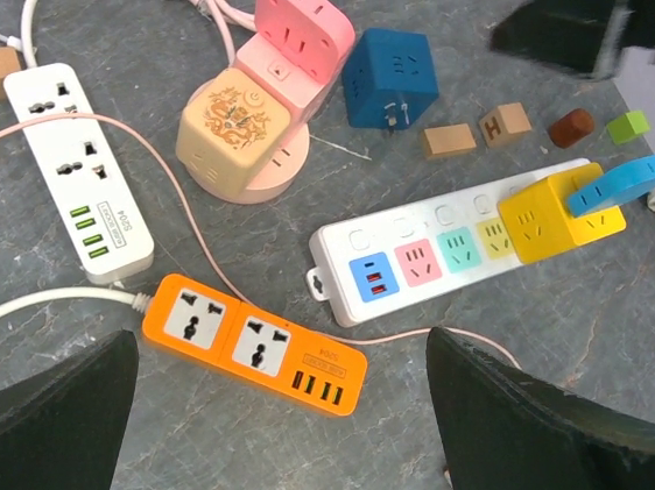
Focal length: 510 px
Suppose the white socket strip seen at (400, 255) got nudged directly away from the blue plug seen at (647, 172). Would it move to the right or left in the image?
left
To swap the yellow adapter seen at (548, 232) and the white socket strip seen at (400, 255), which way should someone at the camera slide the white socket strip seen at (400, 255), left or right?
right
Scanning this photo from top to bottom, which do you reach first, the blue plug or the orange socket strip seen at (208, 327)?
the blue plug
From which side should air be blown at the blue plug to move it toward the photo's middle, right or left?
right
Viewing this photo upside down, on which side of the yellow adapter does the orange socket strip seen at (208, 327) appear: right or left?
right
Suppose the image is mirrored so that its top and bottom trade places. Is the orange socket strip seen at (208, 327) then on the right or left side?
left
